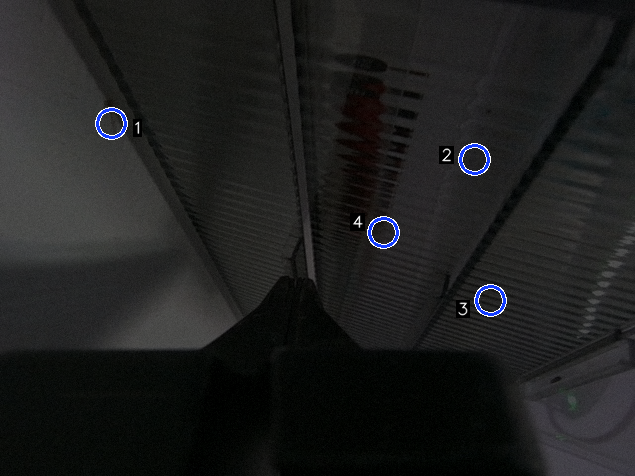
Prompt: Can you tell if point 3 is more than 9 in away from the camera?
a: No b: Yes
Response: a: No

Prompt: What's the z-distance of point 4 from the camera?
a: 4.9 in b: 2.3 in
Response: a: 4.9 in

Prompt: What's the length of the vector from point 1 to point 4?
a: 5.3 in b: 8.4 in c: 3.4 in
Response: c: 3.4 in

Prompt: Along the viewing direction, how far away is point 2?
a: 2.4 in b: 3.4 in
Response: b: 3.4 in

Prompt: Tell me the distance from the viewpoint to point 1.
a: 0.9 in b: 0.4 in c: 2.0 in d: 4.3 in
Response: d: 4.3 in

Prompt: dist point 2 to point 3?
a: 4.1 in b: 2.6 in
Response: b: 2.6 in

